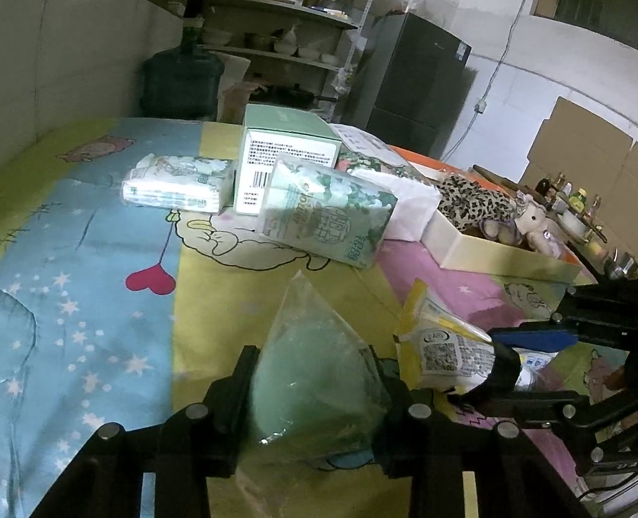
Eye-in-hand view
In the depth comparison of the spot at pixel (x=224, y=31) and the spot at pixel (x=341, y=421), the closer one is the spot at pixel (x=341, y=421).
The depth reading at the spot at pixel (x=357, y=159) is eight inches.
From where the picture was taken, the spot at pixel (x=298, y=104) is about seventy-three inches away.
